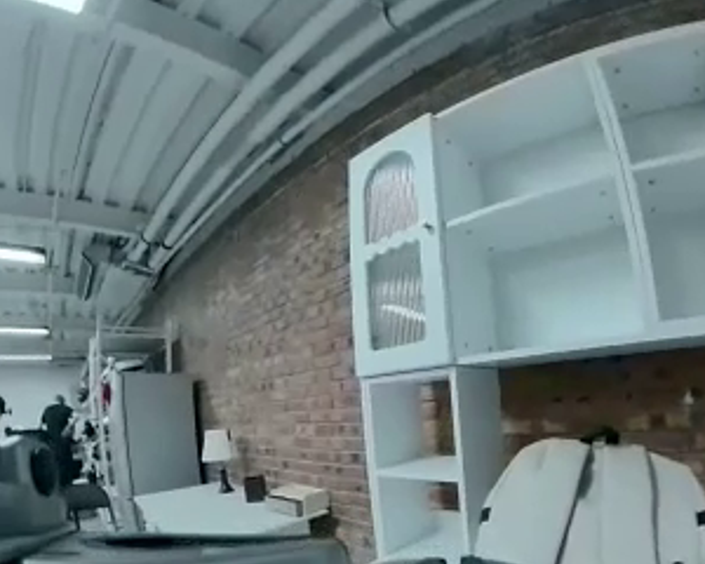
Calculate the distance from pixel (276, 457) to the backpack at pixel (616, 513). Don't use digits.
one hundred seventy-two centimetres
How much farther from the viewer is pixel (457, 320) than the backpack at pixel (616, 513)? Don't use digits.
forty-seven centimetres
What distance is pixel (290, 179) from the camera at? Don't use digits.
two hundred nine centimetres
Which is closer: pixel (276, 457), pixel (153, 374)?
pixel (276, 457)
